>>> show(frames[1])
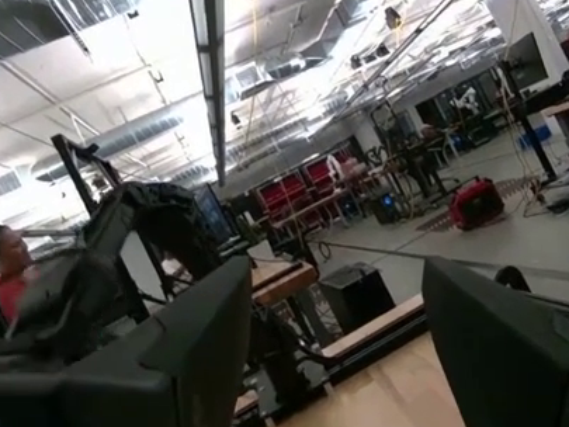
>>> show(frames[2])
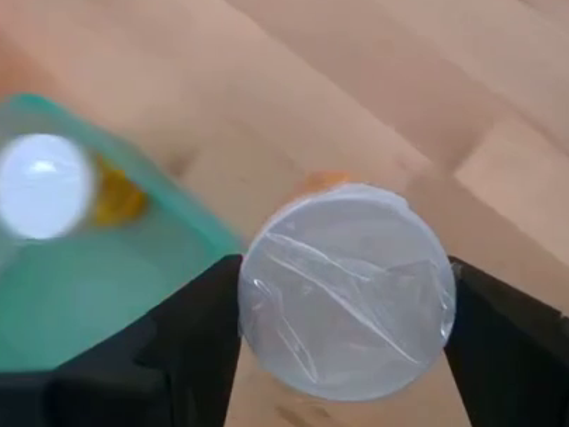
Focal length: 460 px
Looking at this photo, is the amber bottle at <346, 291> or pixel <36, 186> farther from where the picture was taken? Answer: Pixel <36, 186>.
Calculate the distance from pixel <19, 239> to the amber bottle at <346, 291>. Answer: 0.8 feet.
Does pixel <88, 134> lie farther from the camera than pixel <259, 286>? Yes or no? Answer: Yes.
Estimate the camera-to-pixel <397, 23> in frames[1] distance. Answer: 17.0 feet.
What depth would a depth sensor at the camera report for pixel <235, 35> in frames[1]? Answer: 15.2 feet.
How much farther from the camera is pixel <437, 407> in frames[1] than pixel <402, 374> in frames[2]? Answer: 1.5 feet.
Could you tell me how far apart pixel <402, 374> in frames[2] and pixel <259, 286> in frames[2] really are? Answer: 0.1 feet.
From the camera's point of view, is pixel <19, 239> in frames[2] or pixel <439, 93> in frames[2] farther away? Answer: Pixel <19, 239> in frames[2].
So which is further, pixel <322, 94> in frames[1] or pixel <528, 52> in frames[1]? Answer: Pixel <322, 94> in frames[1].
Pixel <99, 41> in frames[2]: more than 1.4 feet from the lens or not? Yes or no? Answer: No.
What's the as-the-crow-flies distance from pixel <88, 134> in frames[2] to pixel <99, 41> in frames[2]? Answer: 0.2 feet.
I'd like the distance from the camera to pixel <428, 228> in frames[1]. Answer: 16.8 feet.
